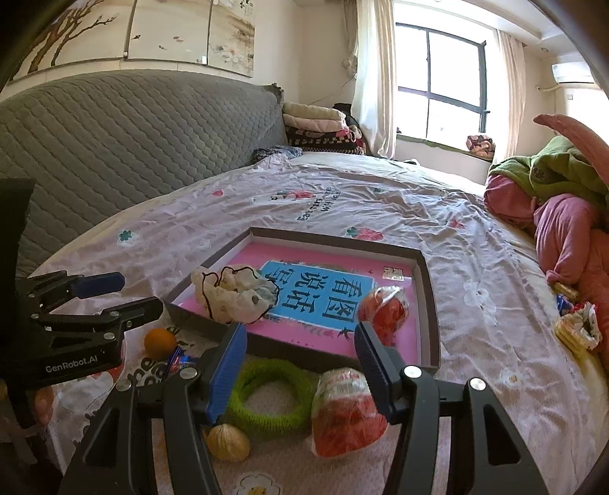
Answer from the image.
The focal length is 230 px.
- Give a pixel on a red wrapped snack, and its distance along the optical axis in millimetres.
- <385, 305>, 198 mm
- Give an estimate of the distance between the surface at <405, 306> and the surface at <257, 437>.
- about 177 mm
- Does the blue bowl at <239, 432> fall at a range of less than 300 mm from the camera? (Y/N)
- no blue bowl visible
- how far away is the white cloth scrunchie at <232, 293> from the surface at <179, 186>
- about 819 mm
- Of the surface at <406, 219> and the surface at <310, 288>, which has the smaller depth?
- the surface at <310, 288>
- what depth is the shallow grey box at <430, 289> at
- about 256 mm
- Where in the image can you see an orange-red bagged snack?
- <343, 411>
